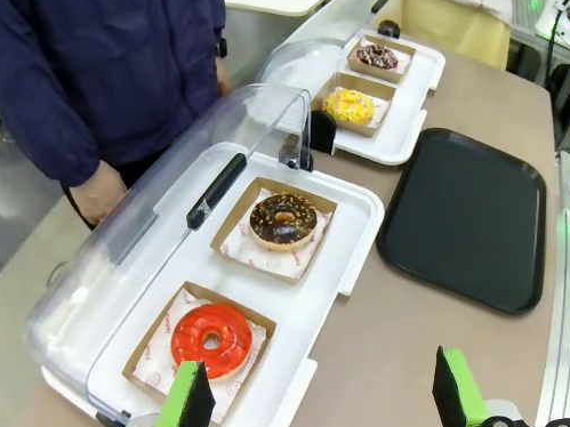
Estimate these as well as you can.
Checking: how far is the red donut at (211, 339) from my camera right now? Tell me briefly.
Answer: Maybe 18.5 in.
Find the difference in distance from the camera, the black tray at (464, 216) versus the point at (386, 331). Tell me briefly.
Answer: 4.9 in, approximately.
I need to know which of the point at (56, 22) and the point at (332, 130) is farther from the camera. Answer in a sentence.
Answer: The point at (332, 130) is the farther one.
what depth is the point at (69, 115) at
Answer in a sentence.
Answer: The point at (69, 115) sits about 21.1 in away.
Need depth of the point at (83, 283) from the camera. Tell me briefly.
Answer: Somewhere near 19.5 in.
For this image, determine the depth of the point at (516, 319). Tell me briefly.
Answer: Estimated at 20.0 in.
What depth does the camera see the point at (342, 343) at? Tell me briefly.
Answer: Close to 19.3 in.
